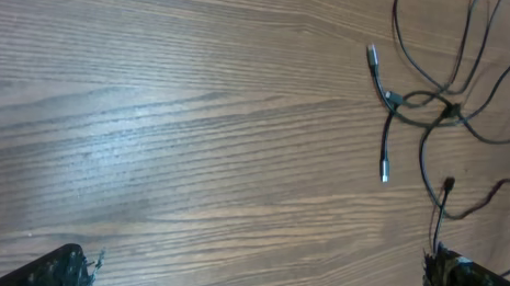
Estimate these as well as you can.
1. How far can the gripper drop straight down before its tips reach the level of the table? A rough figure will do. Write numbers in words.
Twenty-six centimetres.
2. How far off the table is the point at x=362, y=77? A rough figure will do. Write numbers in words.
Zero centimetres.
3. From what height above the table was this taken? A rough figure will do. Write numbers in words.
Thirty-four centimetres.
